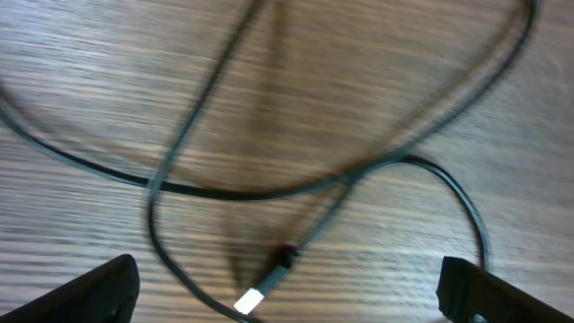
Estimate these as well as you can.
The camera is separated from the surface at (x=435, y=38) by 0.110 m.
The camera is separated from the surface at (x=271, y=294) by 0.141 m.
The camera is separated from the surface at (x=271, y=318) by 0.145 m.
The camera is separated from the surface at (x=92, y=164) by 0.120 m.
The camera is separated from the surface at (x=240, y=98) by 0.114 m.
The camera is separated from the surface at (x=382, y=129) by 0.119 m.
